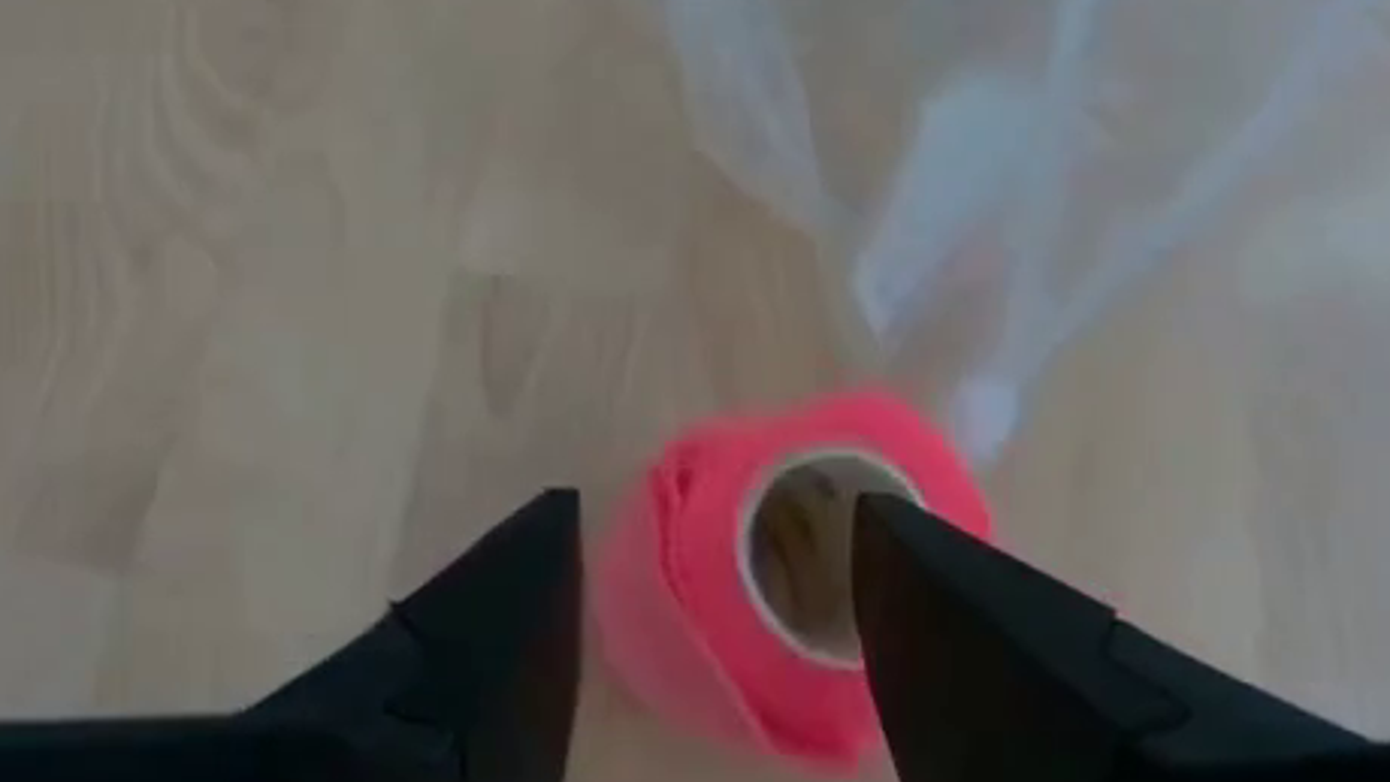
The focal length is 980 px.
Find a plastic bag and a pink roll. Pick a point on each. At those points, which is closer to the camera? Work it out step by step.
Plastic bag: pixel (1016, 10), depth ≈ 24.3 cm
Pink roll: pixel (720, 581), depth ≈ 12.8 cm
Depths: 12.8 < 24.3
Answer: pink roll
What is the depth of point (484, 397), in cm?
18.5
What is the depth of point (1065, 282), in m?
0.219
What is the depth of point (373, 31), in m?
0.207
